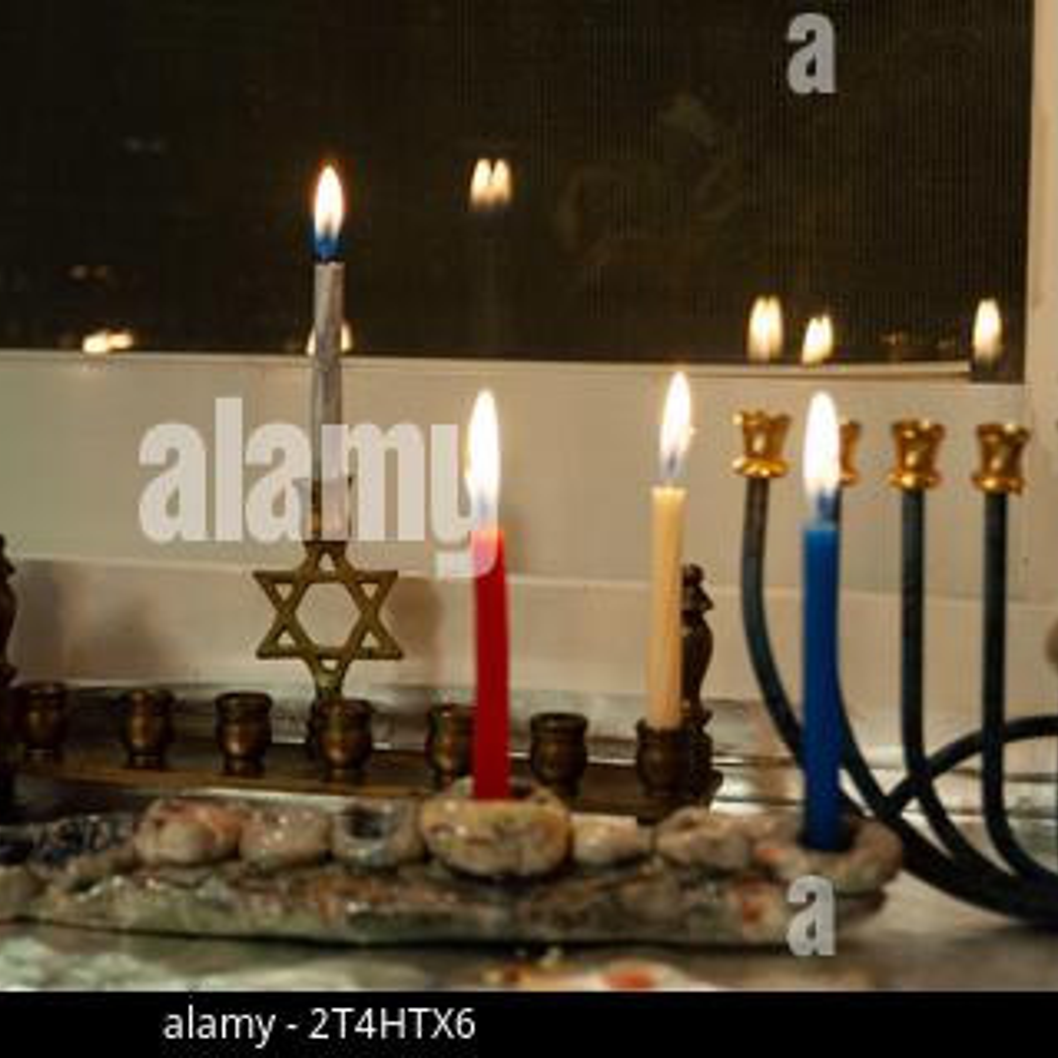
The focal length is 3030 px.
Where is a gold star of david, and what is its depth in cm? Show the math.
Location: (293, 625)
Endpoints: (306, 542), (339, 691)
Size in pixels = √((339 − 306)² + (691 − 542)²) = 153 px
True size ≈ 4.6 cm
Distance = focal length × true size ÷ size in pixels = 3030 × 4.6 ÷ 153 = 91.1 cm
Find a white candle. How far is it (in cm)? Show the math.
Location: (326, 356)
Endpoints: (326, 167), (330, 538)
Size in pixels = √((330 − 326)² + (538 − 167)²) = 371 px
True size ≈ 10.9 cm
Distance = focal length × true size ÷ size in pixels = 3030 × 10.9 ÷ 371 = 89.0 cm
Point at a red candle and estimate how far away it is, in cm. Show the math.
Location: (489, 608)
Endpoints: (482, 393), (492, 797)
Size in pixels = √((492 − 482)² + (797 − 393)²) = 404 px
True size ≈ 10.8 cm
Distance = focal length × true size ÷ size in pixels = 3030 × 10.8 ÷ 404 = 81.0 cm
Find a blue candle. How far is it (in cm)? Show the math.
Location: (820, 631)
Endpoints: (820, 396), (820, 847)
Size in pixels = 847 − 396 = 451 px
True size ≈ 11.7 cm
Distance = focal length × true size ÷ size in pixels = 3030 × 11.7 ÷ 451 = 78.6 cm
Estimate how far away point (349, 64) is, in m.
1.009
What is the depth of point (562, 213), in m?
0.999
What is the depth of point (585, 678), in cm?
94.9
